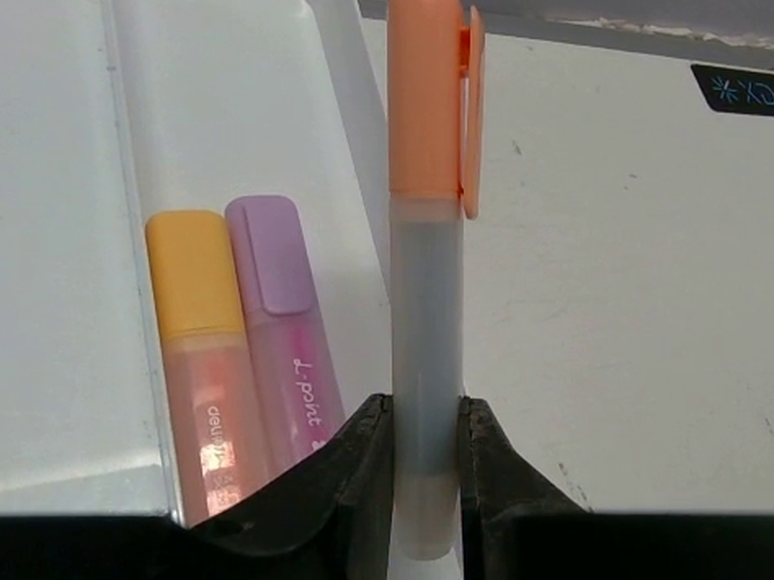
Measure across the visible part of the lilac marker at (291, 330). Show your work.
True span: about 2.3 cm
Endpoints: (248, 338), (322, 325)
Apparent span = sqrt((322 - 248)^2 + (338 - 325)^2) = 75 px
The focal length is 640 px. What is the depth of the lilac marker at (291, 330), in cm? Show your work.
Depth = focal length * true span / apparent span = 640 * 2.3 / 75 = 19.6 cm
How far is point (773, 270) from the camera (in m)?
0.322
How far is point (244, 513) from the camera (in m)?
0.080
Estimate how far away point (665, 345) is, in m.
0.273
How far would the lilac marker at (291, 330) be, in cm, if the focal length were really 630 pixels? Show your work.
Depth = focal length * true span / apparent span = 630 * 2.3 / 75 = 19.3 cm
